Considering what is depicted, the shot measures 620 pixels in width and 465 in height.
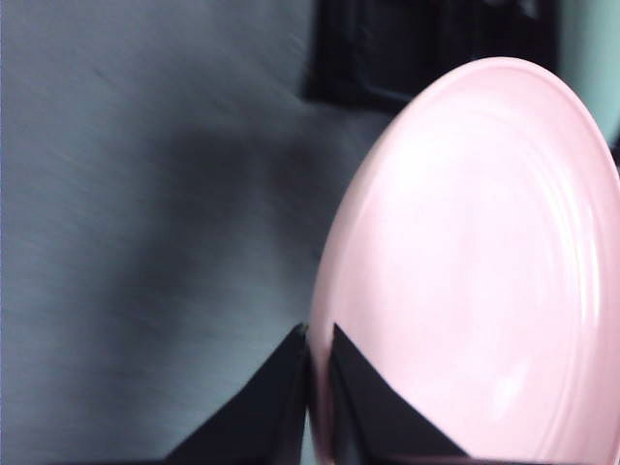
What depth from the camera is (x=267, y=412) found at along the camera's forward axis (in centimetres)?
8.0

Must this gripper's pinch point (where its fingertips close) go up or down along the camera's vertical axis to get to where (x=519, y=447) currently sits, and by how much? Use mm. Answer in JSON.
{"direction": "down", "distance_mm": 67}

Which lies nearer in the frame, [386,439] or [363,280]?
[386,439]

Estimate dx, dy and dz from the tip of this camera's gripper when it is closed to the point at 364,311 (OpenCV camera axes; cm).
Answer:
(1.6, -0.2, 3.1)

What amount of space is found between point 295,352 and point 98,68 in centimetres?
24.9

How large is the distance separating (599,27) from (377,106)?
0.14 metres

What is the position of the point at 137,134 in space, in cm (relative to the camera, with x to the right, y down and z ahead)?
(-11.2, -6.1, 27.3)

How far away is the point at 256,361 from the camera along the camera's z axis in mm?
275

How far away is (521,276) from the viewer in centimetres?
20.0

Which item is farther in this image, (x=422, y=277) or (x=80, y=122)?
(x=80, y=122)

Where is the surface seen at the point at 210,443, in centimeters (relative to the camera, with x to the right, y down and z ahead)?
(-1.7, 3.4, 7.2)

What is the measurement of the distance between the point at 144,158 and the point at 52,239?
69 millimetres

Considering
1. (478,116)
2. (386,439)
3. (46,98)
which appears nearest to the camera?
(386,439)

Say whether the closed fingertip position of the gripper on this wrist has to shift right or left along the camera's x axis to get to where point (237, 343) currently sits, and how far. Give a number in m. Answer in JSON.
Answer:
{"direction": "left", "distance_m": 0.050}

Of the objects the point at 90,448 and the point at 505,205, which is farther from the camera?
the point at 90,448

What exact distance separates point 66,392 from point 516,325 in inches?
9.12

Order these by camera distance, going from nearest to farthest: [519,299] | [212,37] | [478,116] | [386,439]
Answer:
[386,439] < [478,116] < [519,299] < [212,37]

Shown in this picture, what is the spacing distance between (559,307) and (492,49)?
9.51 inches

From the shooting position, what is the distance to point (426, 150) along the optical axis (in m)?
0.17

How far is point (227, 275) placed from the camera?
27.7cm

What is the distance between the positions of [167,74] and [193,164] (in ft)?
0.20

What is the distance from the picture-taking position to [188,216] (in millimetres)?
275

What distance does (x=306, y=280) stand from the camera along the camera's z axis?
29.5 centimetres

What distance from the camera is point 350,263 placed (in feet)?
0.49

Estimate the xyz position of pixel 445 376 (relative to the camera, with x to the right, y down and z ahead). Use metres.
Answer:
(0.051, 0.058, 0.178)

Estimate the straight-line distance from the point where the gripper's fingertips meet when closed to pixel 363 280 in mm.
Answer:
38

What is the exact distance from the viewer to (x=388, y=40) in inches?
13.49
